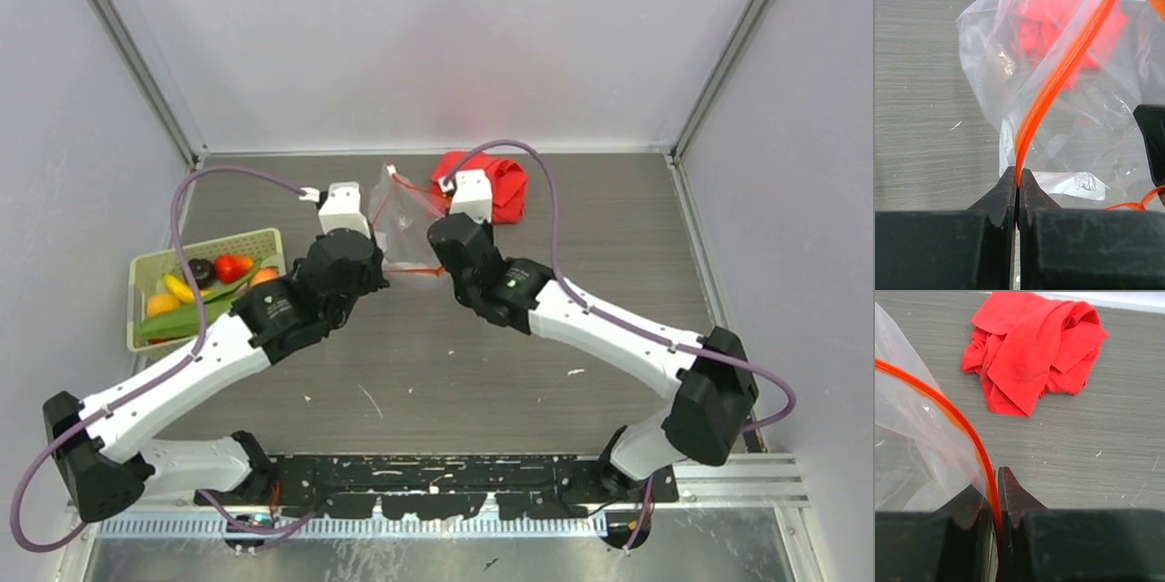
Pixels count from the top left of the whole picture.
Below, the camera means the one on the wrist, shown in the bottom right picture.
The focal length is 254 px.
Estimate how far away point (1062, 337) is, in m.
0.364
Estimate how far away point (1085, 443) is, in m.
0.401
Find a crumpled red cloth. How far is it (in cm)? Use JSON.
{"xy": [1031, 345], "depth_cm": 34.2}
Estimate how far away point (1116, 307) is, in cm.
50.0
